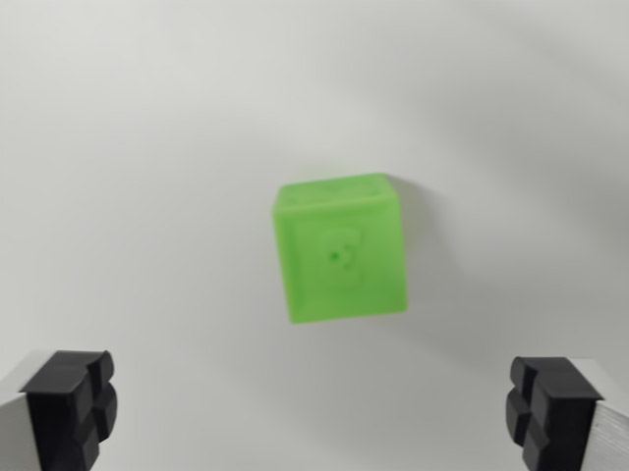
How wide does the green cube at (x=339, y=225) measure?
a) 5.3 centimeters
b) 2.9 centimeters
a

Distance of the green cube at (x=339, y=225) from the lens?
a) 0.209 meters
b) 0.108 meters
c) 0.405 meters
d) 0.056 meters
a

